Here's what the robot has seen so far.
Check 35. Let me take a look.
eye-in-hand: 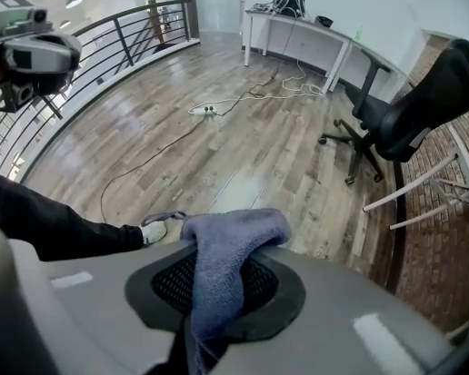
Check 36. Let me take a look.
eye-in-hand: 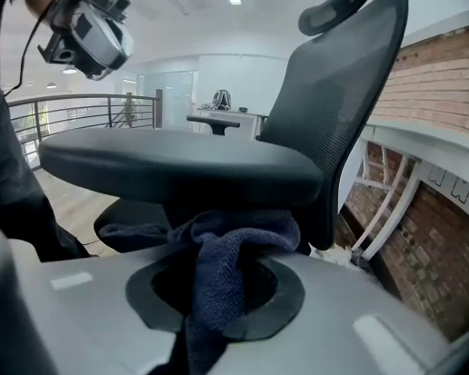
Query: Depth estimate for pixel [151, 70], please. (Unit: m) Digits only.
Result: 2.70
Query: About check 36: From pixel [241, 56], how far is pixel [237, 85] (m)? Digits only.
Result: 0.72
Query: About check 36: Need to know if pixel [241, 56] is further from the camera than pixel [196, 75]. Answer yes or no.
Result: No.
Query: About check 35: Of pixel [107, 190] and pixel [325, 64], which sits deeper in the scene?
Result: pixel [325, 64]
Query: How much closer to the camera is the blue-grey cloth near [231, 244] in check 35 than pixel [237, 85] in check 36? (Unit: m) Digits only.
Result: 2.52
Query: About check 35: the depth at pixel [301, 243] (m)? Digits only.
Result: 0.72
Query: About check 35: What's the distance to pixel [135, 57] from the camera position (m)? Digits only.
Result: 1.55
